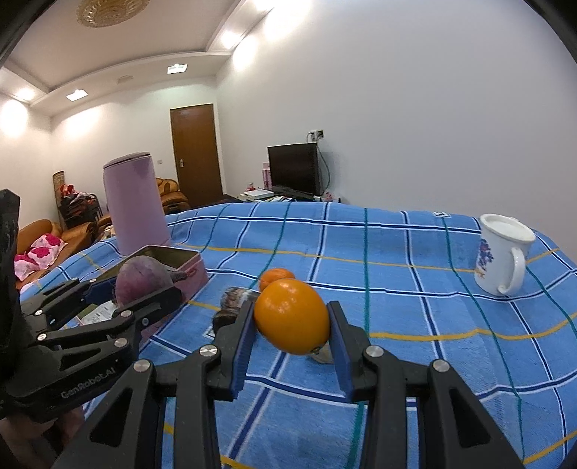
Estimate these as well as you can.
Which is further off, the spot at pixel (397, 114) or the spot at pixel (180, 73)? spot at pixel (180, 73)
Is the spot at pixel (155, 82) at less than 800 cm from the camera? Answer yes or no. Yes.
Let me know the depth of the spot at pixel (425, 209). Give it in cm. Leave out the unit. 121.2
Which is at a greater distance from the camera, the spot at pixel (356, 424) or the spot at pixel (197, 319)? spot at pixel (197, 319)
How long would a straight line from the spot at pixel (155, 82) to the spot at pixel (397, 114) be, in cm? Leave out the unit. 444.9
